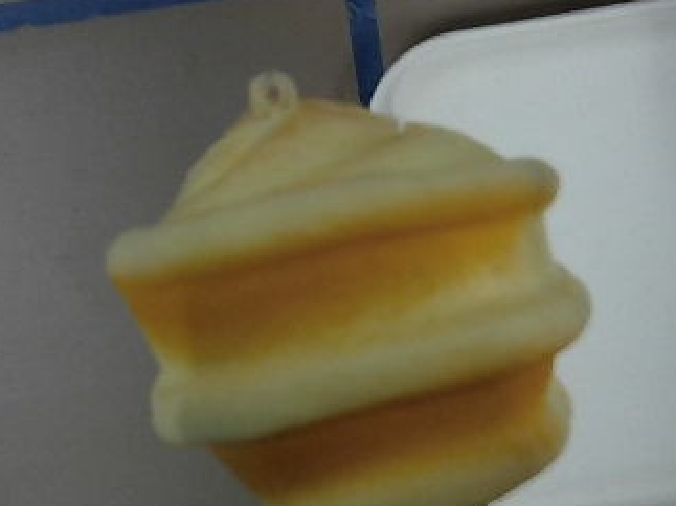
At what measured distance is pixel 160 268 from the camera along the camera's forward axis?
0.120m

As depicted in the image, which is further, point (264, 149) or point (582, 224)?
point (582, 224)

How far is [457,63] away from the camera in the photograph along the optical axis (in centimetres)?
33.7

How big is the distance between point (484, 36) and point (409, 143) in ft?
0.706

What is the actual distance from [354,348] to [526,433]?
0.026 m

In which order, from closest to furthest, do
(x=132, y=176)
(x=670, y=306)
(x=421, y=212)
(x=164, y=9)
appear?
(x=421, y=212), (x=164, y=9), (x=132, y=176), (x=670, y=306)

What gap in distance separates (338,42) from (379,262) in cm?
22.6

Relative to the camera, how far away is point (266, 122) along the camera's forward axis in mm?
135

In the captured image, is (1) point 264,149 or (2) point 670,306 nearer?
(1) point 264,149

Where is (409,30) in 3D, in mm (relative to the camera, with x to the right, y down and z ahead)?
(25, -78, 333)

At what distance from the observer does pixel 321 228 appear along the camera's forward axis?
119 millimetres

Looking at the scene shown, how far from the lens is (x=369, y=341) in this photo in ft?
0.398

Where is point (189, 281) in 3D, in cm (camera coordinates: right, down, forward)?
(-1.8, 0.3, 11.9)

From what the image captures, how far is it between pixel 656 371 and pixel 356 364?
0.302 meters

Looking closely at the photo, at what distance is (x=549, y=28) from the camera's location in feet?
1.091

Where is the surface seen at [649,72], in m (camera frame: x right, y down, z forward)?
(0.111, -0.064, 0.341)

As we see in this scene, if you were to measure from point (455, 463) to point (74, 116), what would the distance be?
0.251 m

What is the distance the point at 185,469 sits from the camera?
407mm

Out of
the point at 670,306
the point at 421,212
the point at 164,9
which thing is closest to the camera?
the point at 421,212

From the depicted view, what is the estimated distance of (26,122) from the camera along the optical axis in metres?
0.341

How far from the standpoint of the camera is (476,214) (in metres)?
0.121

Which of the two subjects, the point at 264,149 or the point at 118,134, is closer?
the point at 264,149
